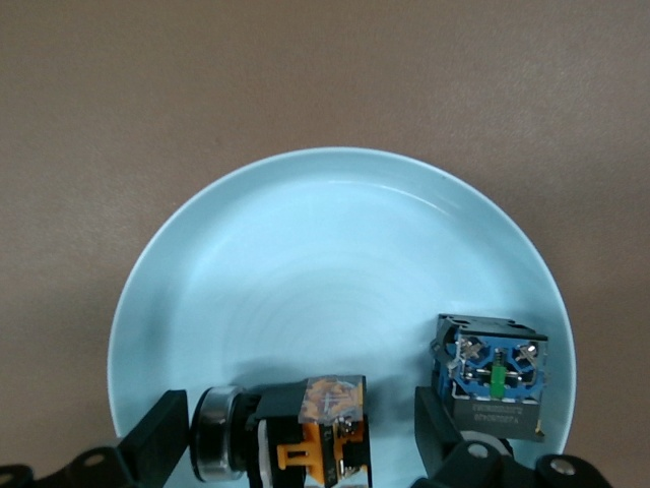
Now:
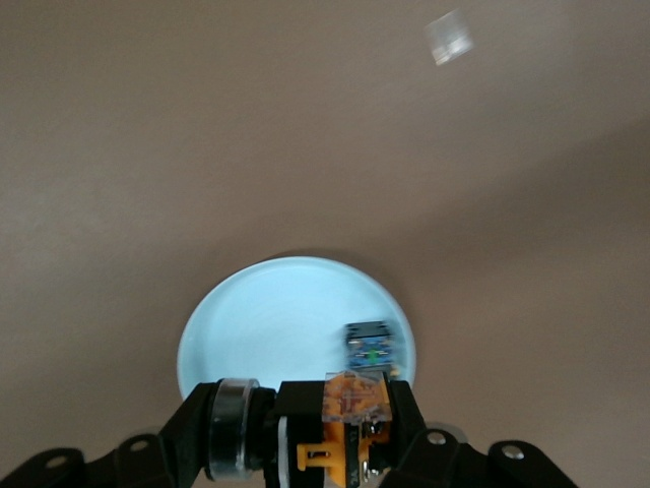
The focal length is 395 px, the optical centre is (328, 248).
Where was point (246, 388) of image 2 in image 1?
moved
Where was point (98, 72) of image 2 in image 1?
out of view
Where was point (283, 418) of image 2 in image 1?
moved
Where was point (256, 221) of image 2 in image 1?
[302, 93]
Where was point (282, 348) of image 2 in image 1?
[313, 341]
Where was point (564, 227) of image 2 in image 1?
out of view
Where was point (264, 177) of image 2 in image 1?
[328, 14]
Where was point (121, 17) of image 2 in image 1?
out of view
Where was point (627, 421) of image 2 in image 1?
out of view
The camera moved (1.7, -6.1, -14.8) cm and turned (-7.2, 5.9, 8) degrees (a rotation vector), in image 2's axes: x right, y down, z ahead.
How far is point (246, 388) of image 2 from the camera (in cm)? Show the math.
Same point in image 1: it moved, so can't triangulate
Depth by eye ≈ 13.9 cm
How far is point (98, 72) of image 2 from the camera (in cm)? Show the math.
Same point in image 1: out of view, so can't triangulate
Depth by eye ≈ 27.2 cm
